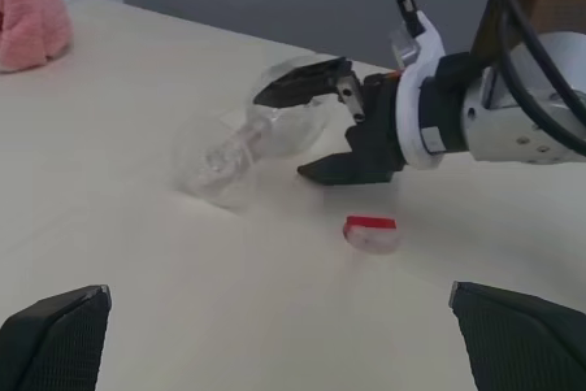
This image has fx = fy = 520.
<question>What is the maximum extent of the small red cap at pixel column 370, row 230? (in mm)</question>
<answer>about 41 millimetres</answer>
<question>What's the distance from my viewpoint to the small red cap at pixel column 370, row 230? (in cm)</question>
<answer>about 36.3 centimetres</answer>
